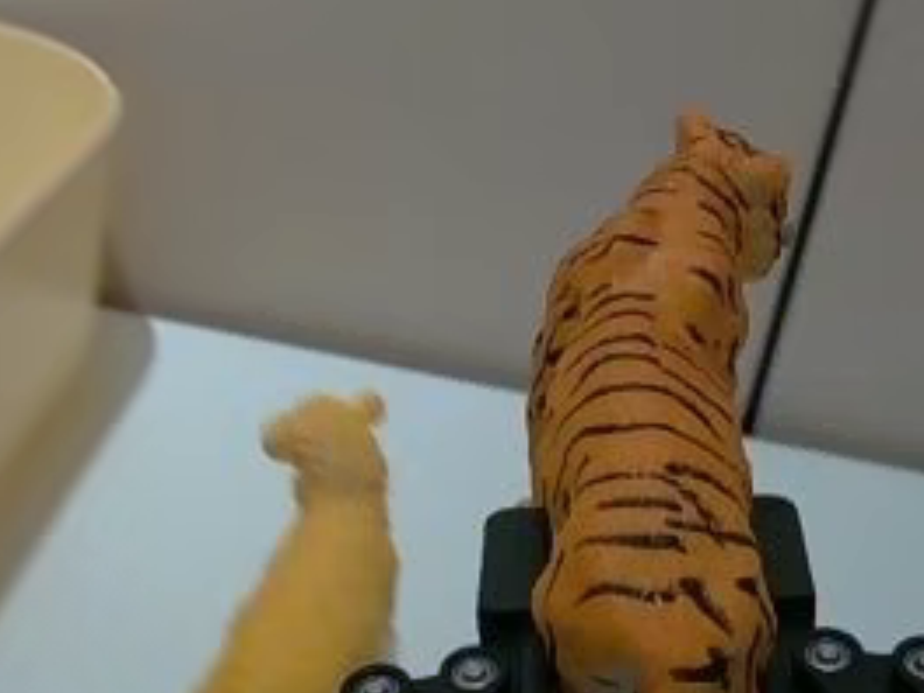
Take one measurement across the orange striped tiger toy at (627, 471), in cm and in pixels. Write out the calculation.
Physical span ≈ 2.7 cm
Endpoints: (531, 468), (752, 475)
Span in pixels = √((752 - 531)² + (475 - 468)²) = 221 px
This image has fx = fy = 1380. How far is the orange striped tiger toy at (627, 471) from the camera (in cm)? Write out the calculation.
Distance = focal length × physical span / span in pixels = 1380 × 2.7 / 221 = 16.9 cm
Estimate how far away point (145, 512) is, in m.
0.334
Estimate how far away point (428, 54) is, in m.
0.368
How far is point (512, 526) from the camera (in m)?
0.169
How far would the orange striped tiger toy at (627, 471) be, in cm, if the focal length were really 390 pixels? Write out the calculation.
Distance = focal length × physical span / span in pixels = 390 × 2.7 / 221 = 4.8 cm
